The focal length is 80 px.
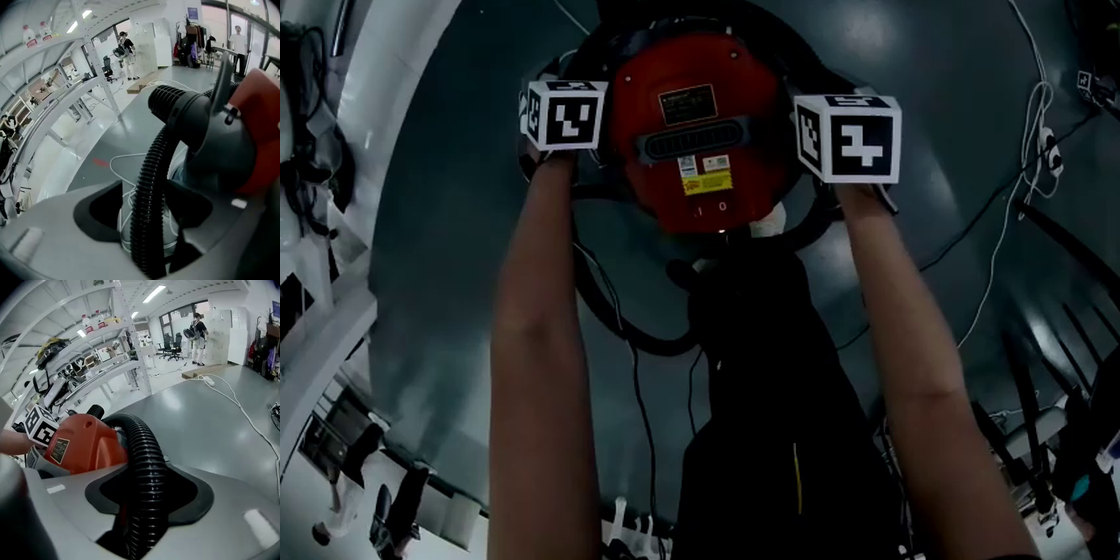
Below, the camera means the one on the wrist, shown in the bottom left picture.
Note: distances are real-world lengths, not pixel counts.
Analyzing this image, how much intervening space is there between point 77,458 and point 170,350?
4.364 m

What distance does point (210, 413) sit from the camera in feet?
1.676

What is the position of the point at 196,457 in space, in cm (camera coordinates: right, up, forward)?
(31.0, -20.6, 36.9)

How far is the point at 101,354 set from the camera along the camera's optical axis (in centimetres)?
416.4

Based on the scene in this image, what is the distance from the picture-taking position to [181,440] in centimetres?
46.6

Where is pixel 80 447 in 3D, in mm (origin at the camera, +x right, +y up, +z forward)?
(-78, -35, 94)

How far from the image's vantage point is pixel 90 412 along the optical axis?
253 millimetres

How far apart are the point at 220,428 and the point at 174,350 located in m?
3.868

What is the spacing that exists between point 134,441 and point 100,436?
0.166ft

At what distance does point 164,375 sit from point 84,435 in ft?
7.526

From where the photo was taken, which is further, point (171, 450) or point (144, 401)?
point (144, 401)

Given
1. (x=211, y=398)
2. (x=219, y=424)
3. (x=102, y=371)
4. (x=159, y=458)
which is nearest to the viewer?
(x=159, y=458)

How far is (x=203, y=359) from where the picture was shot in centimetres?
207.1

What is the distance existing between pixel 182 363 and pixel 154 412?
9.523 ft

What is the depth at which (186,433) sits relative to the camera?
18.89 inches

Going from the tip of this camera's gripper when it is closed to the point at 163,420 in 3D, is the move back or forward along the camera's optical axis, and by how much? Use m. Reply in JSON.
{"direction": "forward", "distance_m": 0.509}

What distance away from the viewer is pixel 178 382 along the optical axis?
1.537 metres

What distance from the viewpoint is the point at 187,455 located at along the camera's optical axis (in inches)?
15.54

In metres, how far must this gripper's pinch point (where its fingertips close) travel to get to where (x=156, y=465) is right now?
0.030

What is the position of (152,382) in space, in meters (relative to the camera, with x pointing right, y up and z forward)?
(0.276, 0.869, 1.827)

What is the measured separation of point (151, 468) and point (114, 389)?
7.886 ft

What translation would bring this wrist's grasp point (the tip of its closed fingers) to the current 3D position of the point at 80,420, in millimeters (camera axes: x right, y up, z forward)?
(-105, 56, 19)

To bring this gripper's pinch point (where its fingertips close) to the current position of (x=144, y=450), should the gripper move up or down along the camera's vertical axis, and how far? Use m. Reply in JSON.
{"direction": "up", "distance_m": 0.023}

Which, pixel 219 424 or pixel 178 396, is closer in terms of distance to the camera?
pixel 219 424

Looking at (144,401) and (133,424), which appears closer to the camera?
(133,424)

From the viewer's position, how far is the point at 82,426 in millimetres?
115

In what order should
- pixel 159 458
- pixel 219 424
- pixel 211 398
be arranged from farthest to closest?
1. pixel 211 398
2. pixel 219 424
3. pixel 159 458
